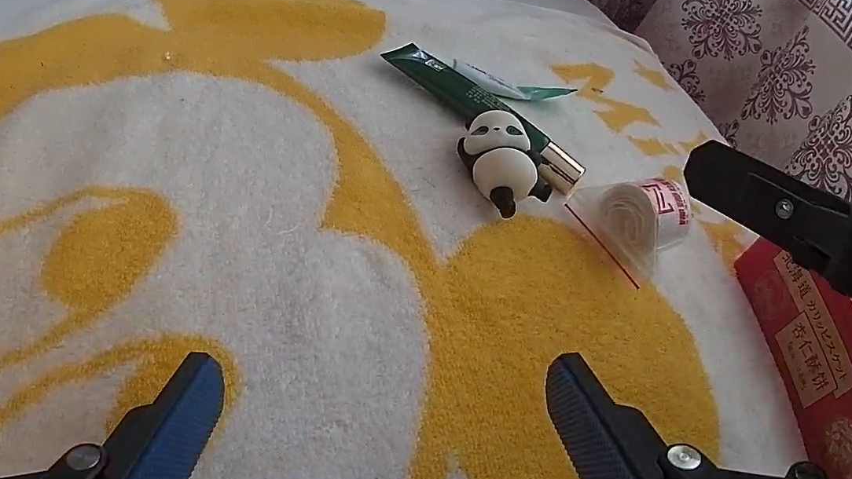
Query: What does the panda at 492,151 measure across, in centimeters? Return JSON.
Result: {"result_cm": 2.9}
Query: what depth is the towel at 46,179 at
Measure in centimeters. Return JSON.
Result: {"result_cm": 15.5}
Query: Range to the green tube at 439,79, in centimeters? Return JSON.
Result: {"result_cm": 25.3}
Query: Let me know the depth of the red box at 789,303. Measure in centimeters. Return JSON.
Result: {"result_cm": 19.7}
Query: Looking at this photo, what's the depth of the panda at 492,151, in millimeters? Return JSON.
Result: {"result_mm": 209}
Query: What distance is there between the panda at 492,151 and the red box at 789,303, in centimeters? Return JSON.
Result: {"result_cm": 19.4}
